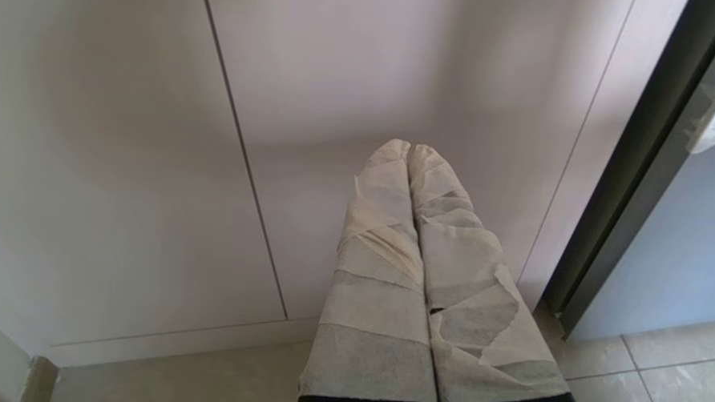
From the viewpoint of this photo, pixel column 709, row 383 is 42.7 inches away.
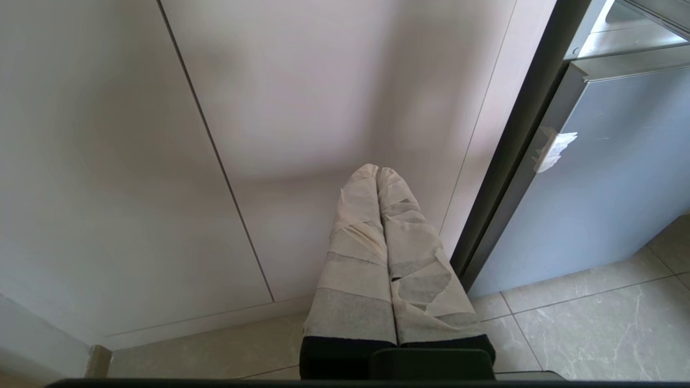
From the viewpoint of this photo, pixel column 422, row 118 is 23.7 inches away.
